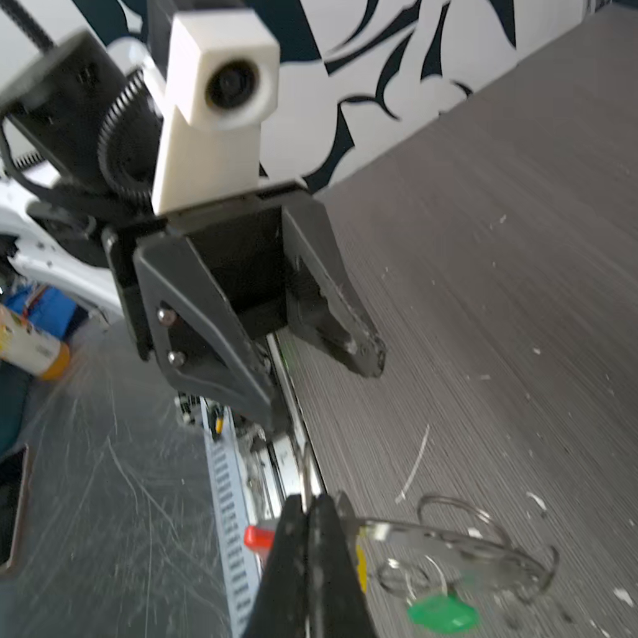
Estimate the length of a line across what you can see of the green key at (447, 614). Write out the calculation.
Physical span ≈ 5.6 cm
Opposite edges: (408, 614), (478, 614)
Span in pixels = 478 - 408 = 70 px
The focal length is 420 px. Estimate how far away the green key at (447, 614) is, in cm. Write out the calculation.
Depth = focal length × physical span / span in pixels = 420 × 5.6 / 70 = 33.6 cm
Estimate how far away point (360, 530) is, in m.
0.391
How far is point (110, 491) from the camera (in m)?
0.550
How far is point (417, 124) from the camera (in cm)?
78.1
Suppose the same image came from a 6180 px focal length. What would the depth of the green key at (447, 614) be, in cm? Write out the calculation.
Depth = focal length × physical span / span in pixels = 6180 × 5.6 / 70 = 494.4 cm
